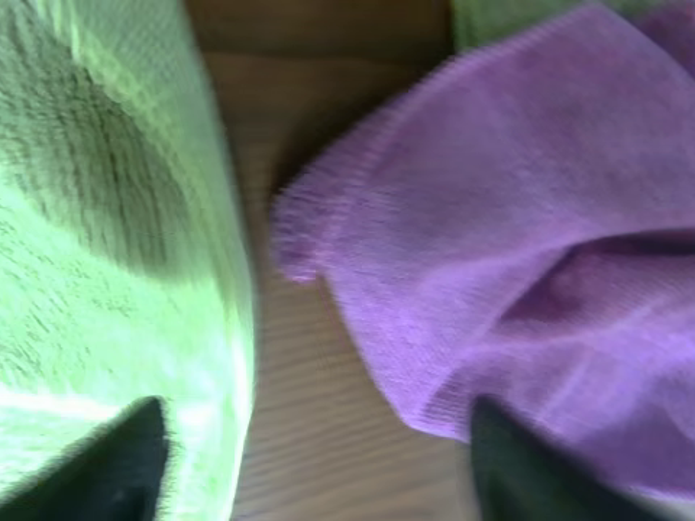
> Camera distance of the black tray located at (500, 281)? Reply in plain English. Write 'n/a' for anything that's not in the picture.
n/a
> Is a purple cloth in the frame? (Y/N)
Y
